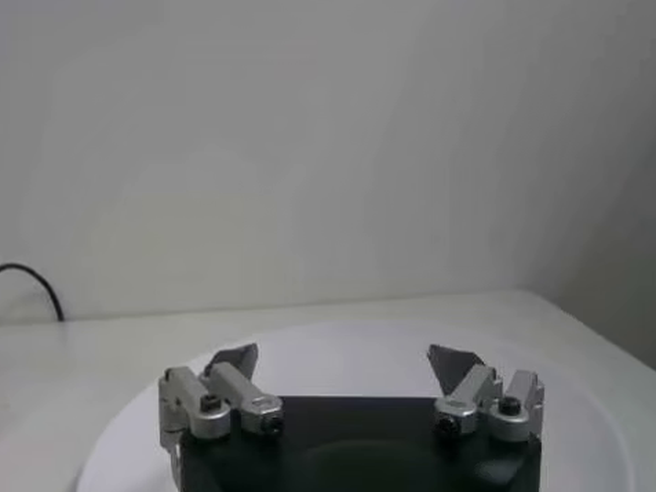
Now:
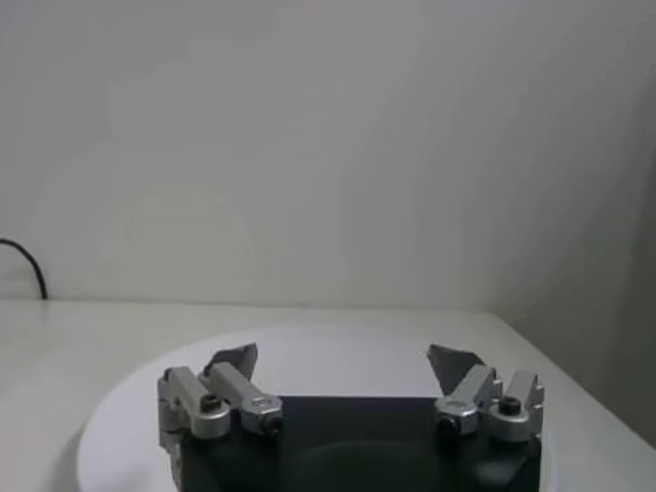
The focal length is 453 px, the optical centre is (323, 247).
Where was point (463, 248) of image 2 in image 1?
[491, 225]
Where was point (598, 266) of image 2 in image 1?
[643, 230]
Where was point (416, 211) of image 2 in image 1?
[436, 191]
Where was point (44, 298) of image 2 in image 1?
[60, 320]
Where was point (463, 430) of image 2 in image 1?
on the gripper
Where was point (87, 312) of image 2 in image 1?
[103, 330]
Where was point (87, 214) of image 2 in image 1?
[94, 229]
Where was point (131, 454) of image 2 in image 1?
[142, 481]
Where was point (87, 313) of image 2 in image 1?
[103, 331]
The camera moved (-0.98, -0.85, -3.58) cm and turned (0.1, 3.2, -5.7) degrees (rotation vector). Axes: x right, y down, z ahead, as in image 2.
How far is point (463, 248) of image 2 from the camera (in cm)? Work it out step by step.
In image 1: (491, 225)
Lens distortion: small
With the camera's turn undone = (491, 225) rotated by (-0.1, -3.2, 5.7) degrees = (464, 241)
Parallax in y = 241 − 248 = -7 px, too small to triangulate
Estimated depth ≈ 63.5 cm
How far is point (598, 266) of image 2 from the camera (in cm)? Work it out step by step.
In image 1: (643, 230)
Lens distortion: small
With the camera's turn undone = (643, 230) rotated by (-0.1, -3.2, 5.7) degrees = (607, 261)
Parallax in x = 607 − 598 = 9 px, too small to triangulate
Estimated depth ≈ 64.6 cm
